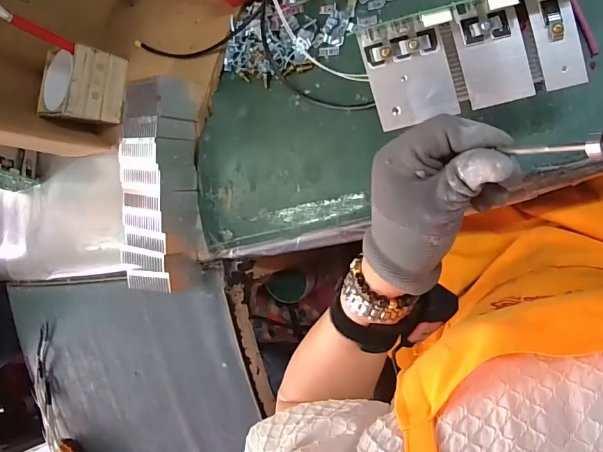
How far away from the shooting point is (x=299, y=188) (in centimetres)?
49.3

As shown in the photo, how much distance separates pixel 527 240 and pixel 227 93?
0.442 metres

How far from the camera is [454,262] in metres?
0.546

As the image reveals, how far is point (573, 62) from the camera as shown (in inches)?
10.70

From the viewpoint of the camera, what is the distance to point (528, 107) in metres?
0.375

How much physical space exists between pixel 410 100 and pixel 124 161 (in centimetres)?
39.5

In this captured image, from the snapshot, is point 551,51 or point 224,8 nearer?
point 551,51

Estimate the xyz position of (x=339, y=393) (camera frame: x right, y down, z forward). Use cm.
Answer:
(2.7, 15.3, 36.7)

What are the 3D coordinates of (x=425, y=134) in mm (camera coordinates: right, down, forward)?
(74, -55, 245)

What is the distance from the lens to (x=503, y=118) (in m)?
0.388

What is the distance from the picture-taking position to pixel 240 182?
527 mm

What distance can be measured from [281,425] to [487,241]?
377 millimetres

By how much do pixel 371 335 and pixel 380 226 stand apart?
4.32 inches

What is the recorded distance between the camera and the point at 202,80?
0.543 metres

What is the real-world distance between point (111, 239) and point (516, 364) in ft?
2.089

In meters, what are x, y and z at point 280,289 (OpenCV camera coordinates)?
(-0.044, 0.125, 0.837)

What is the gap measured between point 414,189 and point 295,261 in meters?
0.532

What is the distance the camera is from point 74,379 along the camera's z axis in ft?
2.605

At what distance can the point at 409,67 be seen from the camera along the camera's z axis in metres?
0.324
